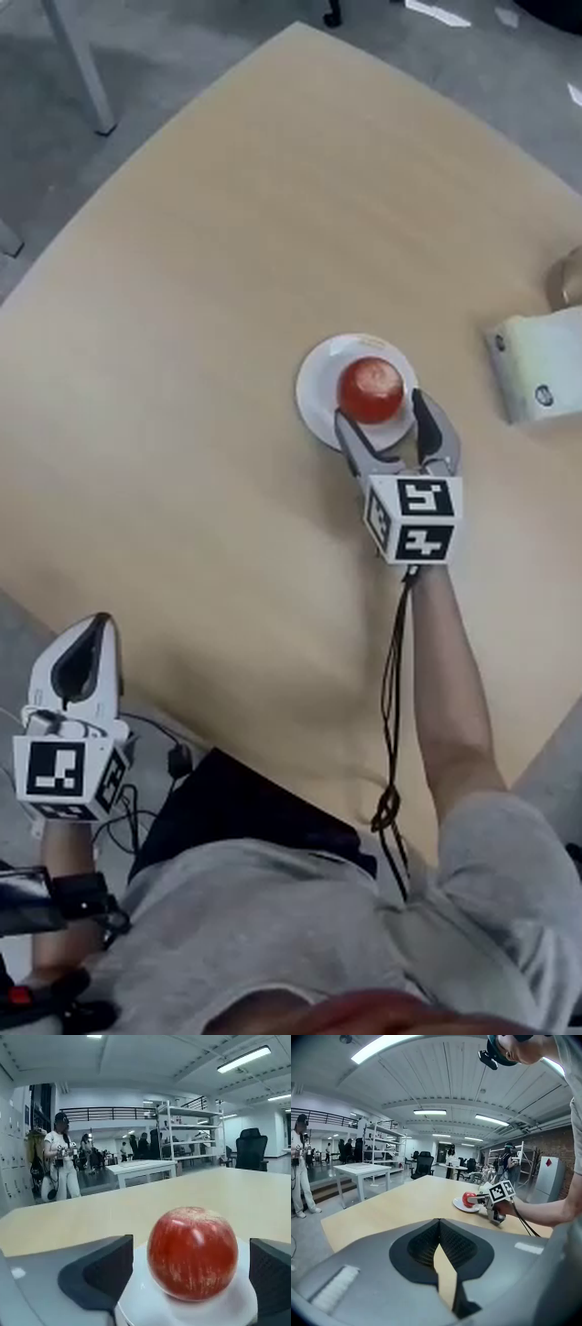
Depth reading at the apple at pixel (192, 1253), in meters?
Approximately 0.08 m.
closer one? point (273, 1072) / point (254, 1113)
Point (273, 1072).
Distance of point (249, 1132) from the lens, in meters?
Approximately 1.58 m.
